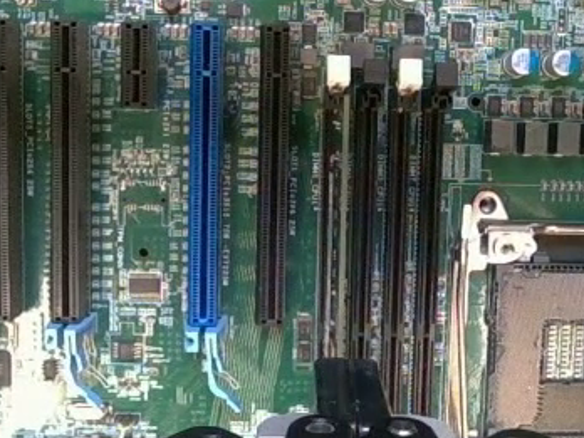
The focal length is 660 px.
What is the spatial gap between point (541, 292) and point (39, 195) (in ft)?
0.525

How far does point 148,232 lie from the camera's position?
0.676 feet

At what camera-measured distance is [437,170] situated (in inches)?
8.00

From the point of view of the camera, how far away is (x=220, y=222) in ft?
0.671

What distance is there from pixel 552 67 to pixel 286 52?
3.19 inches

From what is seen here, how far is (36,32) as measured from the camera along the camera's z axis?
0.646 feet

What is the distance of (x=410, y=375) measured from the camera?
212mm

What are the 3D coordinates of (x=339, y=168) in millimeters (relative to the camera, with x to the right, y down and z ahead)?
(15, -16, 203)

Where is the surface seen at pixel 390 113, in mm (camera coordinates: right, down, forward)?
(30, -32, 200)

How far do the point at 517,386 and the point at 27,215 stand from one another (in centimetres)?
16.4

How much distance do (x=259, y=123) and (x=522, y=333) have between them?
0.107 m

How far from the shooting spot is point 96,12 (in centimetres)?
19.7

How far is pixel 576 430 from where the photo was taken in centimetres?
21.7

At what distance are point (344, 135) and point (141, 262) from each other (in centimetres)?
7.4

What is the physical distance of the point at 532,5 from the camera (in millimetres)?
201

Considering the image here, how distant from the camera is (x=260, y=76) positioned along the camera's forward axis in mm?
197

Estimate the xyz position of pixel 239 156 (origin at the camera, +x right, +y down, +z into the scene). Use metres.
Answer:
(-0.016, -0.019, 0.204)
